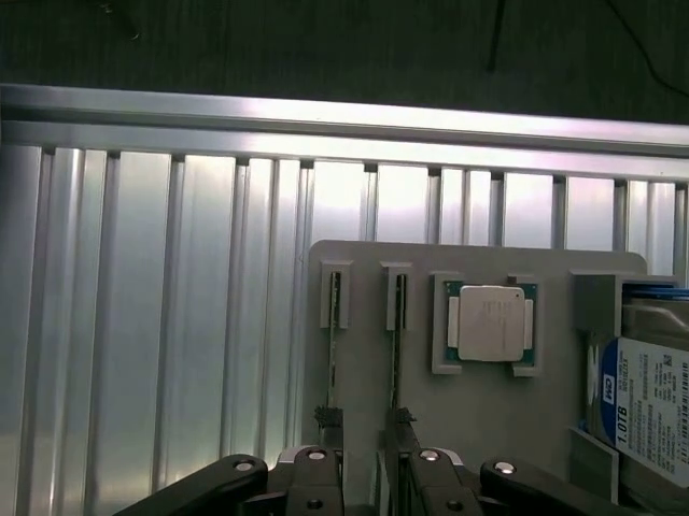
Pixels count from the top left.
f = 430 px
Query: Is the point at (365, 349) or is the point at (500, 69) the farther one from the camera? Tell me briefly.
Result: The more distant is the point at (500, 69).
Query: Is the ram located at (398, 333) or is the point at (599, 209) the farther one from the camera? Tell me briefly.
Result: The more distant is the point at (599, 209).
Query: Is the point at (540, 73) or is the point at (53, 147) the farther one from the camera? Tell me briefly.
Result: The more distant is the point at (540, 73).
